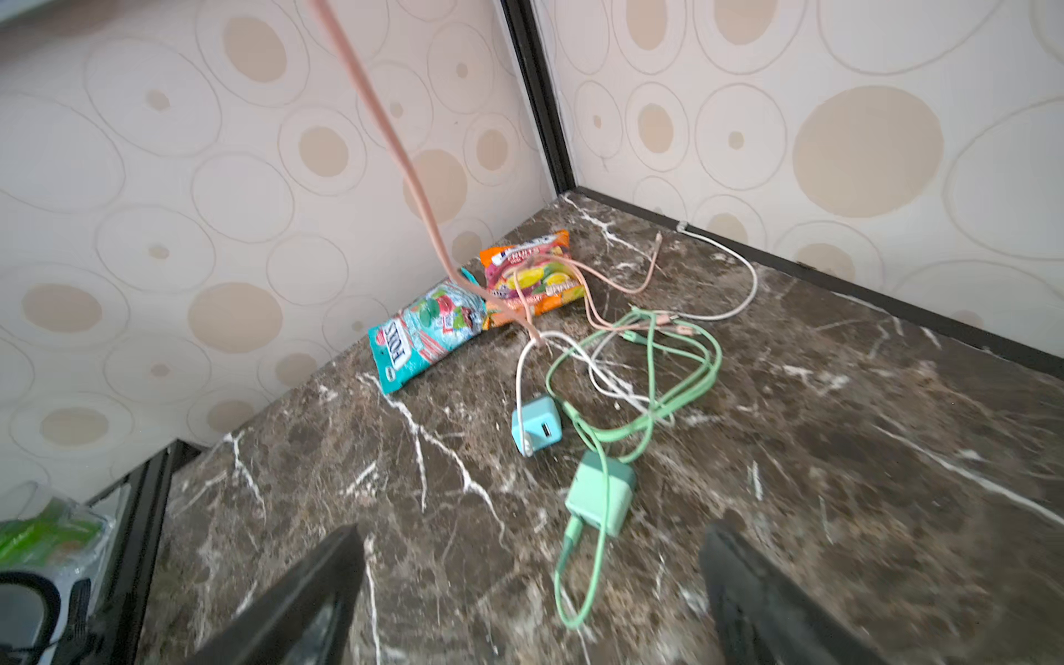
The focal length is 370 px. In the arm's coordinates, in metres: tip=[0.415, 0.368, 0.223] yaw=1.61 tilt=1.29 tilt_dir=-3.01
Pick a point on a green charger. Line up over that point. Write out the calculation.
Green charger: pixel (596, 495)
Where the gripper would land: (632, 662)
Gap right in the picture ≈ -0.006 m
Gap up in the picture ≈ 0.087 m
Picture right, in the arm's axes = (cos(yaw), sin(yaw)) = (cos(1.61), sin(1.61)) = (-0.039, 0.999)
Picture up, in the arm's axes = (-sin(yaw), cos(yaw)) = (-0.999, -0.039)
Move = gap right × picture right + gap up × picture up = -0.006 × (-0.039, 0.999) + 0.087 × (-0.999, -0.039) = (-0.087, -0.009) m
Target = tip + move = (0.415, 0.368) + (-0.087, -0.009) = (0.328, 0.359) m
Length of the move = √((-0.087)² + (-0.009)²) = 0.087 m
Lined up before moving (within 0.02 m)? 0.087 ≥ 0.02, so no
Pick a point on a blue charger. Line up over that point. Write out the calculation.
Blue charger: pixel (537, 424)
Where the gripper would land: (632, 662)
Gap right in the picture ≈ -0.051 m
Gap up in the picture ≈ 0.154 m
Picture right, in the arm's axes = (cos(yaw), sin(yaw)) = (cos(1.61), sin(1.61)) = (-0.039, 0.999)
Picture up, in the arm's axes = (-sin(yaw), cos(yaw)) = (-0.999, -0.039)
Move = gap right × picture right + gap up × picture up = -0.051 × (-0.039, 0.999) + 0.154 × (-0.999, -0.039) = (-0.152, -0.057) m
Target = tip + move = (0.415, 0.368) + (-0.152, -0.057) = (0.263, 0.311) m
Length of the move = √((-0.152)² + (-0.057)²) = 0.162 m
Lined up before moving (within 0.02 m)? 0.162 ≥ 0.02, so no
